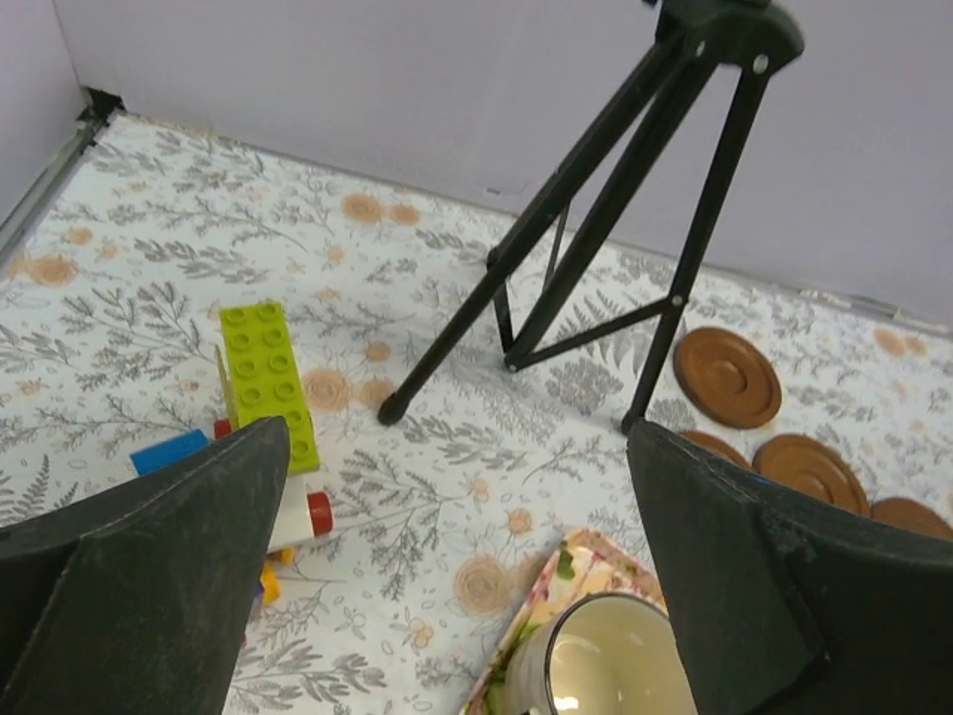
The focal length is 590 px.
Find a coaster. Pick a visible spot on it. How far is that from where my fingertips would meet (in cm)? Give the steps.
Where the fingertips would meet: at (459, 433), depth ≈ 14.9 cm
Coaster: at (730, 380), depth ≈ 55.7 cm
Ahead = object depth - fingertip depth = 55.7 - 14.9 = 40.8 cm
Right of the fingertips ≈ 25.6 cm
Down from the fingertips ≈ -0.1 cm
Total distance = sqrt(ahead^2 + right^2 + down^2) = sqrt(40.8^2 + 25.6^2 + (-0.1)^2) = 48.2 cm
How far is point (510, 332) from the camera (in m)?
0.459
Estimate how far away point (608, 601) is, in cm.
32.2
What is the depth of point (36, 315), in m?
0.413
